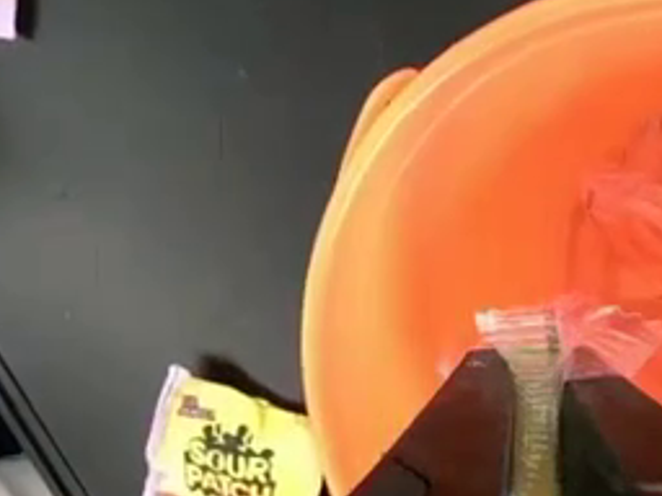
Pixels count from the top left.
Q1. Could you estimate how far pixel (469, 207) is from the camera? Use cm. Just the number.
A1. 19.3

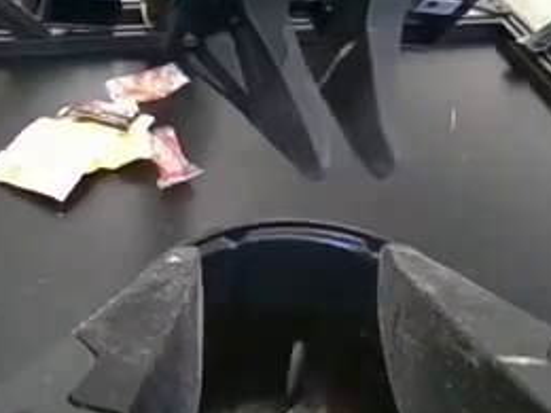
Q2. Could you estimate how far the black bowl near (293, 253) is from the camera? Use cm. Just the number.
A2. 35.1

